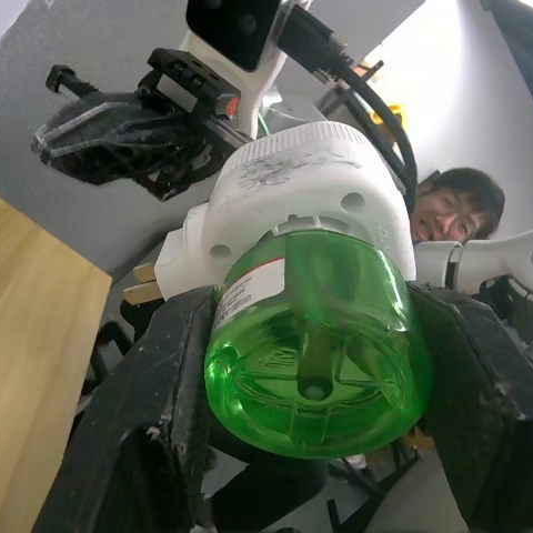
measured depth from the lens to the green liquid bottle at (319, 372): 7.8 centimeters
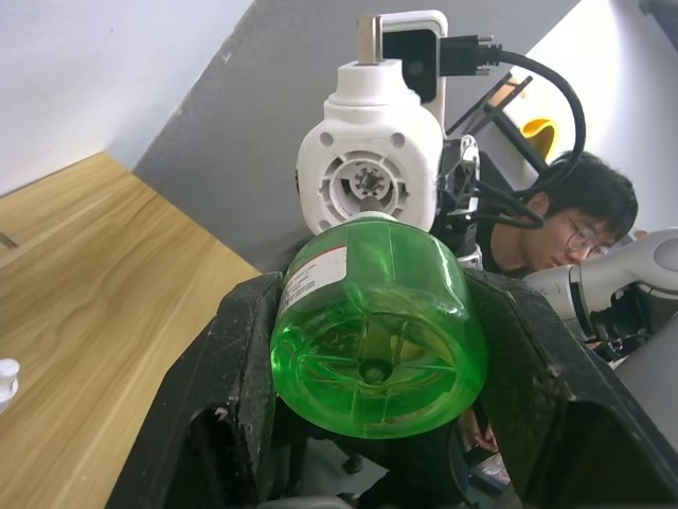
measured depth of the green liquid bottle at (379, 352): 8.0 centimeters
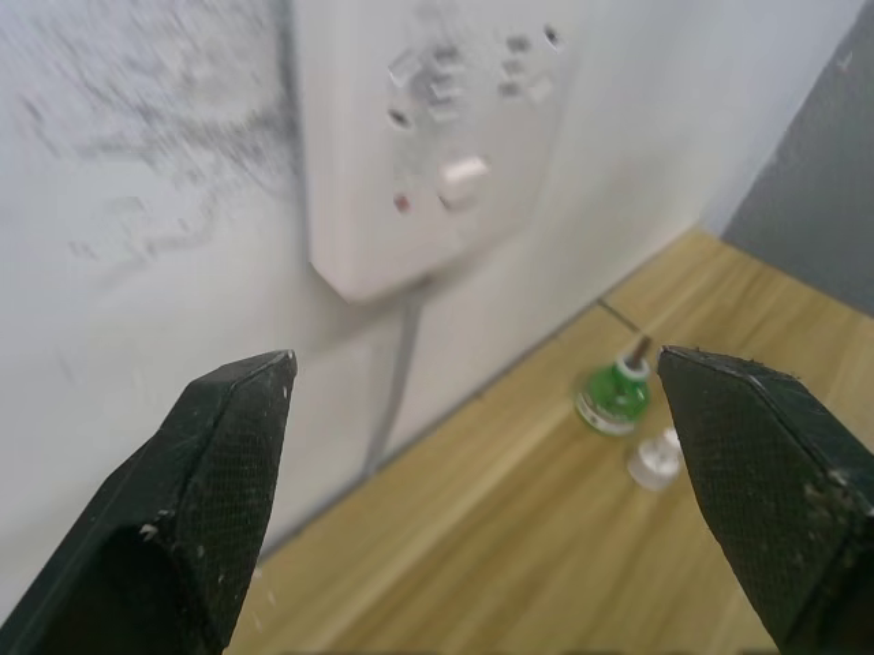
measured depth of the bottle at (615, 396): 35.9 centimeters
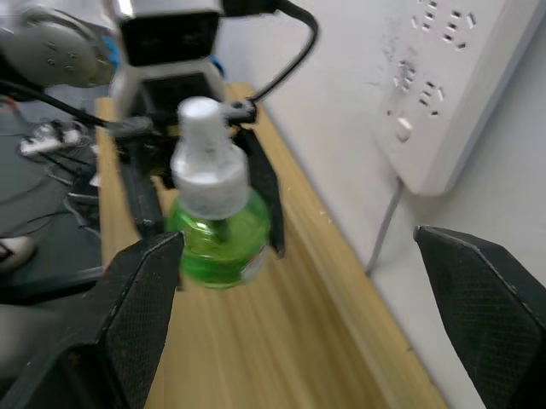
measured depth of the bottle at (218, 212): 14.0 centimeters
